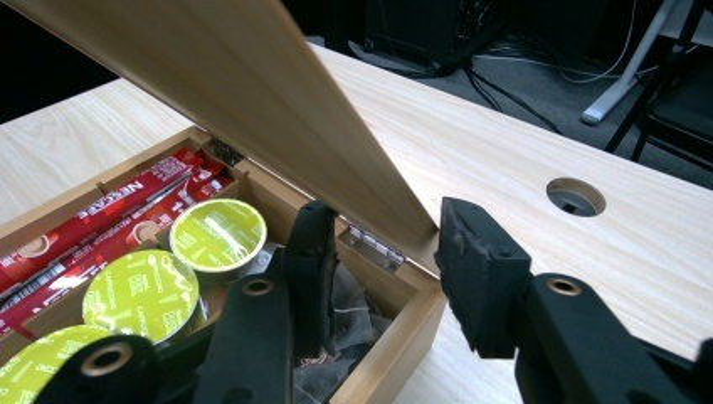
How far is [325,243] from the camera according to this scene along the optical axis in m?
0.079

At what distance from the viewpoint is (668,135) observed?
815 millimetres

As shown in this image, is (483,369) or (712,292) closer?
(483,369)

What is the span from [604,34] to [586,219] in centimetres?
185.1

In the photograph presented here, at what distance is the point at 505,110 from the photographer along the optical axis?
5.131ft

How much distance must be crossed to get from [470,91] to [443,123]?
139.3 cm

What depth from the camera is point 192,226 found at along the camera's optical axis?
210 millimetres

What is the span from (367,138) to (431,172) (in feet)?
0.979

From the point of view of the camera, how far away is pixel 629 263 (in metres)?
0.280

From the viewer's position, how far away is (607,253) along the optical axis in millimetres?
287

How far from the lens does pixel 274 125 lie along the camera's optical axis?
0.052 meters

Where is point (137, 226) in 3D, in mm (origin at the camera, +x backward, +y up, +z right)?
(-212, -14, -128)

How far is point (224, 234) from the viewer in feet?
0.690

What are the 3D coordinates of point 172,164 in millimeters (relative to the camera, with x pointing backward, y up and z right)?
(-250, 27, -125)

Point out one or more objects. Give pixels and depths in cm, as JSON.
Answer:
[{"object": "lid", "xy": [234, 93], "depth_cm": 4.6}]

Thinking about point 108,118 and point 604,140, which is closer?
point 108,118

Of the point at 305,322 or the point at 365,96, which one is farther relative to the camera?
the point at 365,96

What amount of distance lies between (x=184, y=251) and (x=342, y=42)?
5.555 feet
